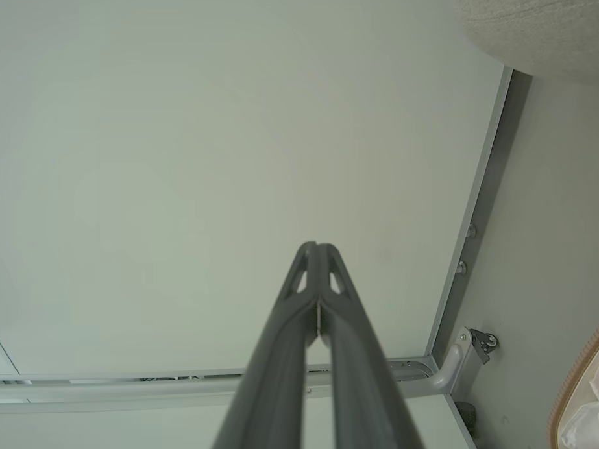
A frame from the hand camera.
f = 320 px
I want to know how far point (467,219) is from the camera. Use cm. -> 72.7
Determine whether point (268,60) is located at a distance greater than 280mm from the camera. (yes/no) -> yes
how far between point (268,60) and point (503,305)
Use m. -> 0.709
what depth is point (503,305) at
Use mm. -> 697
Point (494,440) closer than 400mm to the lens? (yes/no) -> no
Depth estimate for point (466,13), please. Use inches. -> 11.3
